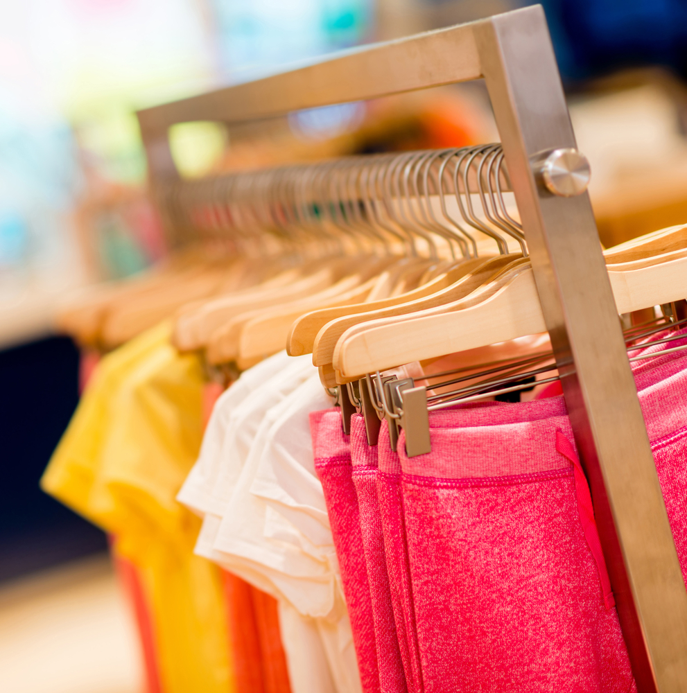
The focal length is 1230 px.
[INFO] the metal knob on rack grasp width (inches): 1.2
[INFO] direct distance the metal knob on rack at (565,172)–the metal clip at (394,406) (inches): 6.9
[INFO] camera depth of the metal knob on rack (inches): 27.8
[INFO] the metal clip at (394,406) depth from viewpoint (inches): 29.9
